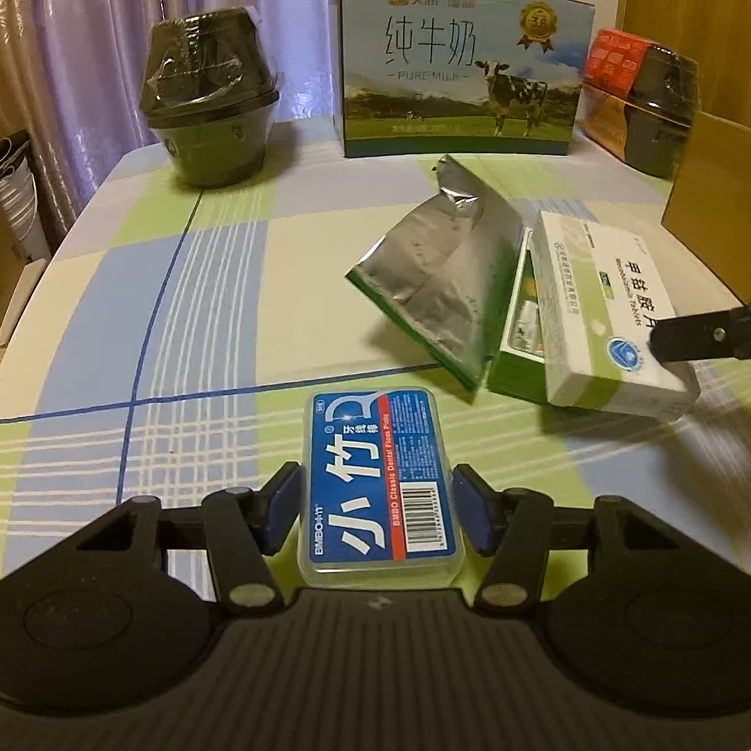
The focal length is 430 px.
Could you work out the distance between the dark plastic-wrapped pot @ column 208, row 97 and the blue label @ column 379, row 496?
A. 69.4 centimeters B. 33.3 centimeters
B
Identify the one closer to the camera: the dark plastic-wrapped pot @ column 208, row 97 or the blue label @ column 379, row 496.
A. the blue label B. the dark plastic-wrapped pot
A
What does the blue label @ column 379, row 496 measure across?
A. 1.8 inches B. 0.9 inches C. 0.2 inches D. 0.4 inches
A
